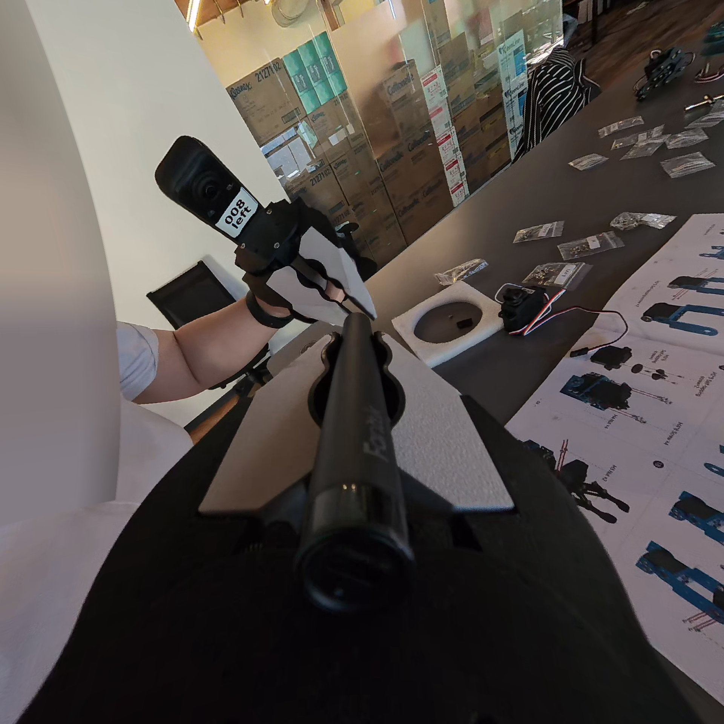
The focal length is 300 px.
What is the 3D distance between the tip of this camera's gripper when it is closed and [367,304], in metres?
0.080

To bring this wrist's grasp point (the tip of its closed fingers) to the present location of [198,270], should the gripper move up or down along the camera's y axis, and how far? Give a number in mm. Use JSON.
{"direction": "up", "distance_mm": 622}

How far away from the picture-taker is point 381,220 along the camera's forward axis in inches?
113.65

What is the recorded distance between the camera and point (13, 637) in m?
0.124

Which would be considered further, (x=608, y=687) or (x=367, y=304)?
(x=367, y=304)

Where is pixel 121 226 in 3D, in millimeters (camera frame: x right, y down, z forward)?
(-1485, -839, 1880)

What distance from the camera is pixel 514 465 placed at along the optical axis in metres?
0.073

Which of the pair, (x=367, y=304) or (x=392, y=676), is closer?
(x=392, y=676)

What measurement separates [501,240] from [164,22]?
2.420 meters

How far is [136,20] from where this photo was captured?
160.8cm

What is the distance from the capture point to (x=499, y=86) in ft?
9.871

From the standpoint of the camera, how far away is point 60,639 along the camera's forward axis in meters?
0.134

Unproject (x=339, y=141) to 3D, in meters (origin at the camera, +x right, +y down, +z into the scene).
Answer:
(-0.183, -1.768, 2.437)

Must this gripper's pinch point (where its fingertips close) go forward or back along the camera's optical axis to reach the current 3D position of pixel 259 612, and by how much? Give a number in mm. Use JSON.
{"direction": "back", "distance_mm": 107}

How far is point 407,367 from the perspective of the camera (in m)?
0.108

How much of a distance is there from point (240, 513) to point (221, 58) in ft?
19.998

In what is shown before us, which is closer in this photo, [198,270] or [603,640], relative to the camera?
[603,640]

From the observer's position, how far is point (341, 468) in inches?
2.12

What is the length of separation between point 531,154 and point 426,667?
34.70 inches

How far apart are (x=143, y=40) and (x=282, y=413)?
8.585ft

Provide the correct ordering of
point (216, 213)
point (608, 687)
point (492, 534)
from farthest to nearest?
point (216, 213), point (492, 534), point (608, 687)

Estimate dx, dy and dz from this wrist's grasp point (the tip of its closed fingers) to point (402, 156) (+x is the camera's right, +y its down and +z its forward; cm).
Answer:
(37.3, -185.2, 260.1)

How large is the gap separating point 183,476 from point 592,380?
12.31 inches

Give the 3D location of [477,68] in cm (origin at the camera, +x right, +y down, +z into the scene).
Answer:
(106.9, -272.2, 282.0)

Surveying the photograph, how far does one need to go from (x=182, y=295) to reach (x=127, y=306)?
0.343 m

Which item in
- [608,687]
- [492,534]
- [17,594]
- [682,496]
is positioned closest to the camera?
[608,687]

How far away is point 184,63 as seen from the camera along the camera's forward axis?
175.9cm
